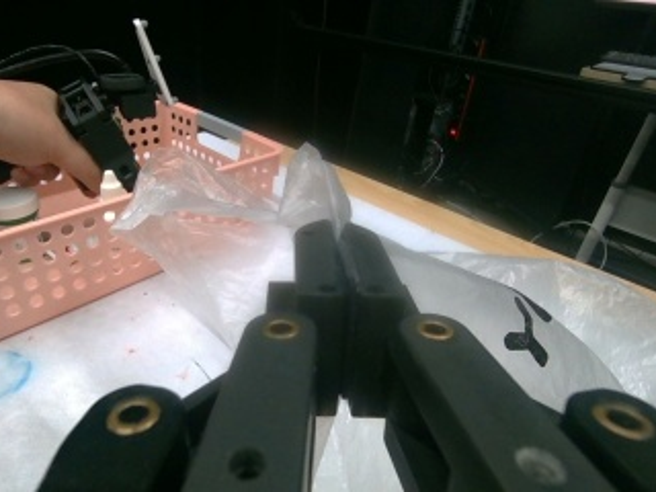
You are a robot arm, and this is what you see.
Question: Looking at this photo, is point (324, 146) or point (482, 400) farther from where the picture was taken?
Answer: point (324, 146)

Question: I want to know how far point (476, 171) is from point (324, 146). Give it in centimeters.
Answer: 79 cm

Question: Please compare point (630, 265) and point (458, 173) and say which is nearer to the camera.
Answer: point (630, 265)

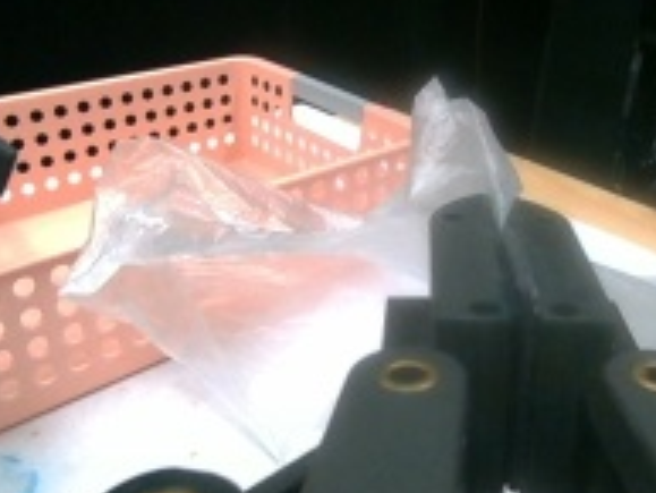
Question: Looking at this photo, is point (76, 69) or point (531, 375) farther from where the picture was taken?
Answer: point (76, 69)

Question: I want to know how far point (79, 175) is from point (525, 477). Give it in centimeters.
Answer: 49 cm

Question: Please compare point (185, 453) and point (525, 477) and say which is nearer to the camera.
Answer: point (525, 477)

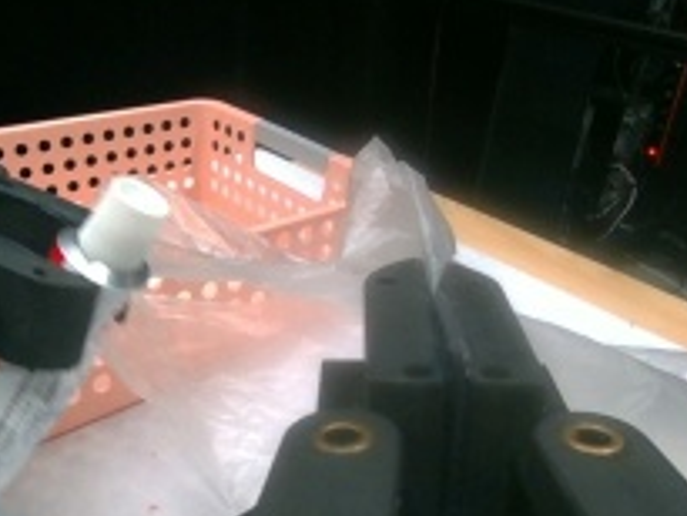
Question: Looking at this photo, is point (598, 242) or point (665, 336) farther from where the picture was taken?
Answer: point (598, 242)

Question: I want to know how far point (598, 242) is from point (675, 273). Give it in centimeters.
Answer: 22 cm

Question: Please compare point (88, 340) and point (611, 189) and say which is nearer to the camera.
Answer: point (88, 340)

